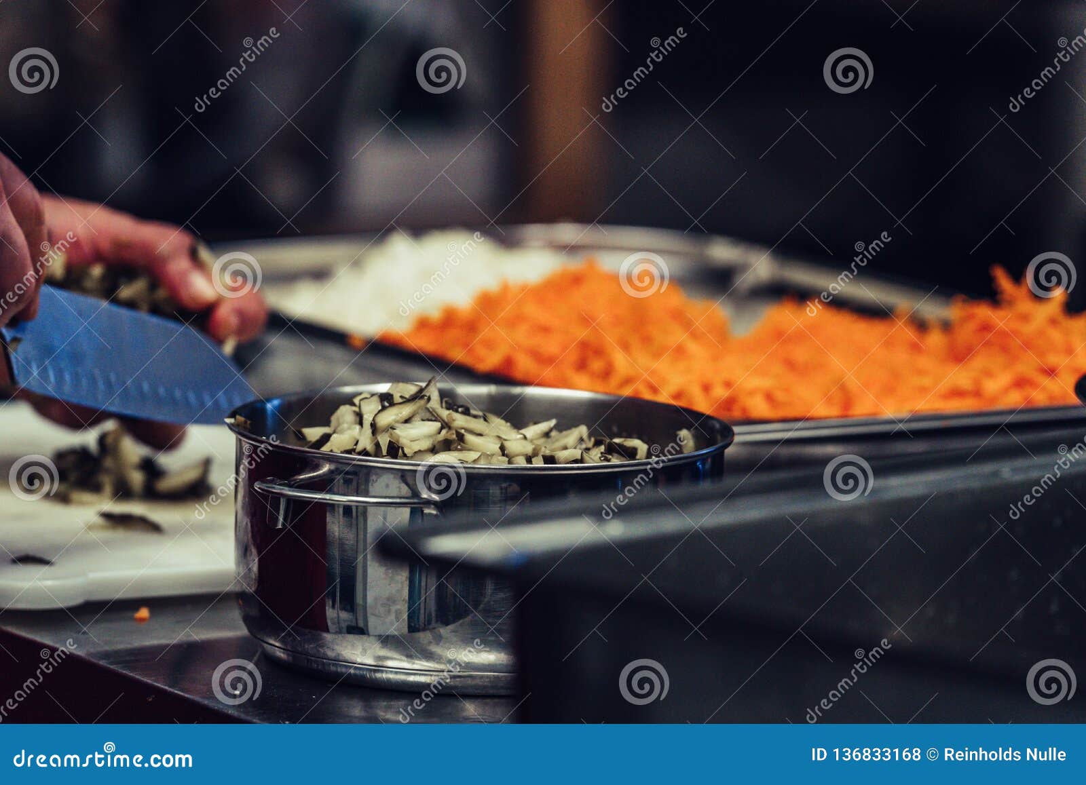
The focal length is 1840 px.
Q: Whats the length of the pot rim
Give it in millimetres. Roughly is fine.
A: About 206 mm
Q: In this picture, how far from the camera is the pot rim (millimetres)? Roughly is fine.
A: About 744 mm
